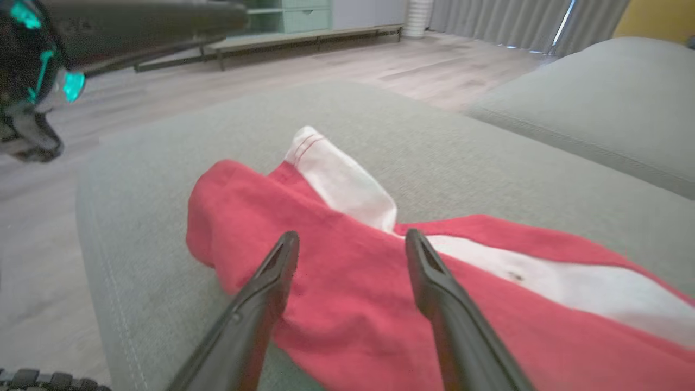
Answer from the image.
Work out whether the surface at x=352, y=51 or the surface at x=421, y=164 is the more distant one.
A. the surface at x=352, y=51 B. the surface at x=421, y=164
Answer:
A
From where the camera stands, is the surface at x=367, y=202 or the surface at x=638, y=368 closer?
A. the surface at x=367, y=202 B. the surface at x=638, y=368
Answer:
B
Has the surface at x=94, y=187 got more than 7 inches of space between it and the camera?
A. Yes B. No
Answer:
A
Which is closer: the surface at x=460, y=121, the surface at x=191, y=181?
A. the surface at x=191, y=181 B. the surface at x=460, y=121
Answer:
A
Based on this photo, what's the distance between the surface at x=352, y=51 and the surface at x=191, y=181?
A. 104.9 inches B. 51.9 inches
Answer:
A
